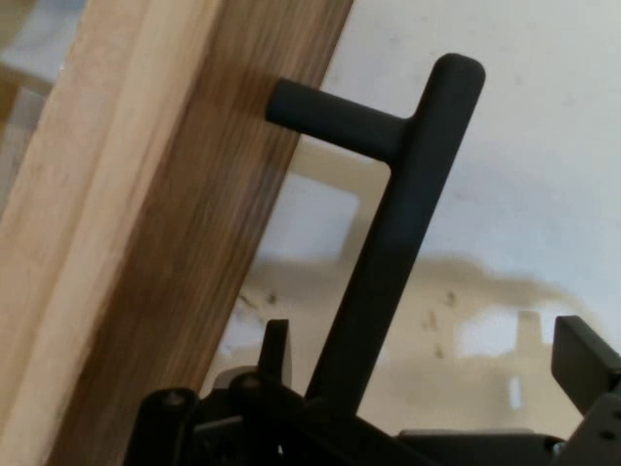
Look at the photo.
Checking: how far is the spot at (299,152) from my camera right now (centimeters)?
It's roughly 24.1 centimeters from the lens.
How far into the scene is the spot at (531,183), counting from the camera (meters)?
Close to 0.225 meters.
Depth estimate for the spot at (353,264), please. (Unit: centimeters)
Depth: 23.2 centimeters.
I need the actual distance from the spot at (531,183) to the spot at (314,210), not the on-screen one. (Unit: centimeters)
About 8.3 centimeters.
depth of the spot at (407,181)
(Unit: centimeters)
That's 15.3 centimeters.
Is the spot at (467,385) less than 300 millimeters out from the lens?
Yep
